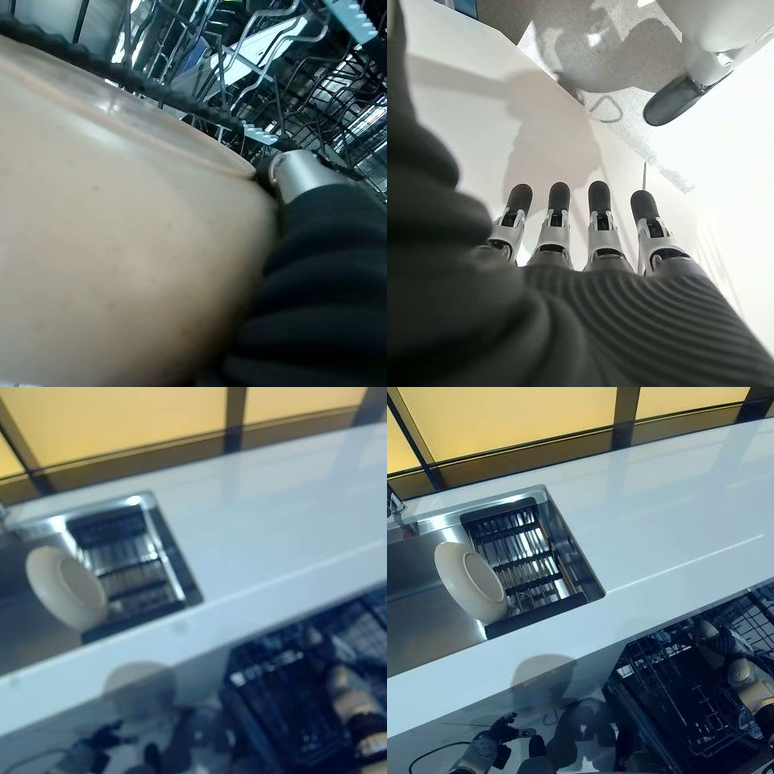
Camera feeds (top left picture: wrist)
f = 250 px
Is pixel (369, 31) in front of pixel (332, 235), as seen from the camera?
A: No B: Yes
A

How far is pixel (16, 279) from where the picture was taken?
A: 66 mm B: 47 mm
B

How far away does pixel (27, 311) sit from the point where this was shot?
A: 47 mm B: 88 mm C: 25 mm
A

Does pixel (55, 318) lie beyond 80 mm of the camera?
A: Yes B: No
B

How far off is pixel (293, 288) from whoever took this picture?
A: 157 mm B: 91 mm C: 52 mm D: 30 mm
C

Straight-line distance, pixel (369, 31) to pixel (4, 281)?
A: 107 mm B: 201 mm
B

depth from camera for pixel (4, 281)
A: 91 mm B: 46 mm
B

